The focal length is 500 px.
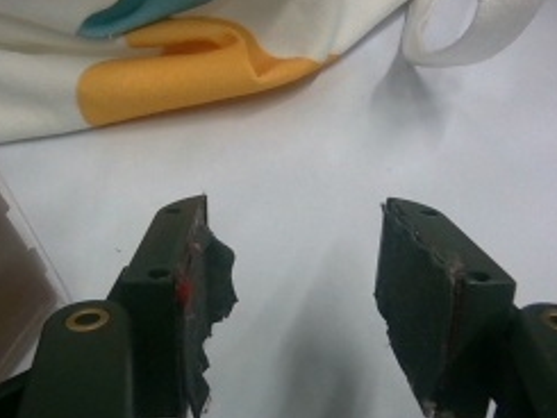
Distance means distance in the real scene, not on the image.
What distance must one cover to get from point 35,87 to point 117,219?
5.3 centimetres

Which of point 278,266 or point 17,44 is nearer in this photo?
point 278,266

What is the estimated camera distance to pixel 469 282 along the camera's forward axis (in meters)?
0.071

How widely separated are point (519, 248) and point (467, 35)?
6.1cm

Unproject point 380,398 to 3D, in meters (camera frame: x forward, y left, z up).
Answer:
(0.115, -0.024, -0.044)

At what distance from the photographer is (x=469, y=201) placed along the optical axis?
154 mm

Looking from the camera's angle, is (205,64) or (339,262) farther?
(205,64)

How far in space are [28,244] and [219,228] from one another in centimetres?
5.5

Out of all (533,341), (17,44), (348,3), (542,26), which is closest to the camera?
(533,341)

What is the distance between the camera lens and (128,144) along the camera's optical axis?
0.165m

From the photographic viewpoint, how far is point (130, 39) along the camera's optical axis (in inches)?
6.41

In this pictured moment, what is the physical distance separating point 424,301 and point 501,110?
125mm

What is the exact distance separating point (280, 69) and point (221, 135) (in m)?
0.030

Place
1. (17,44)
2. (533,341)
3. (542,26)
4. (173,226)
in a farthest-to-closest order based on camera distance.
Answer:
(542,26)
(17,44)
(173,226)
(533,341)

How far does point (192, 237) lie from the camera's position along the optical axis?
0.084 metres

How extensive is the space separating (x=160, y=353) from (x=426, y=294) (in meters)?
0.043

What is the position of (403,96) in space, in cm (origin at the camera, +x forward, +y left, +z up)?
(18.4, -4.5, 4.1)

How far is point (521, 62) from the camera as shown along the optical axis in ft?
0.654

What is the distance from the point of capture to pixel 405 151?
0.546ft

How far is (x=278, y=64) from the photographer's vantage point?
17.1cm

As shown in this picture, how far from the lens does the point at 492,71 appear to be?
0.640 ft

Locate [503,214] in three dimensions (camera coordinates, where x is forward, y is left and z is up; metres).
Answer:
(0.151, -0.067, -0.002)

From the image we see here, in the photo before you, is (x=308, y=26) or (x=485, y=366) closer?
(x=485, y=366)
